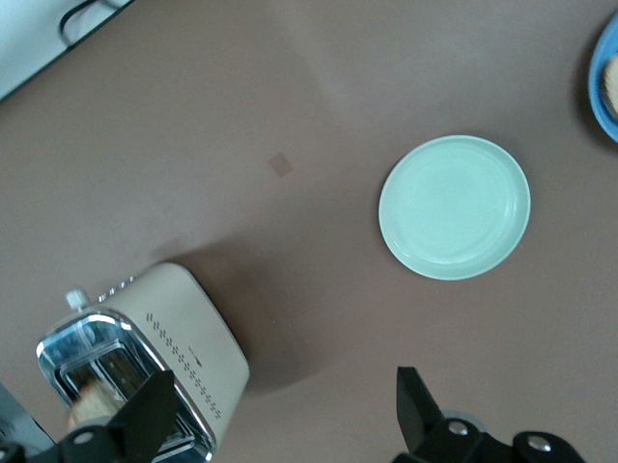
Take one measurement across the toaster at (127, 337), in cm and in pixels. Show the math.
Actual size ≈ 27.3 cm
Opposite edges: (67, 298), (235, 407)
Apparent size = √((235 − 67)² + (407 − 298)²) = 200 px
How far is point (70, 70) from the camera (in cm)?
53.5
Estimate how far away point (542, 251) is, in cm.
52.7
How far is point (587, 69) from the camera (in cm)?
46.1
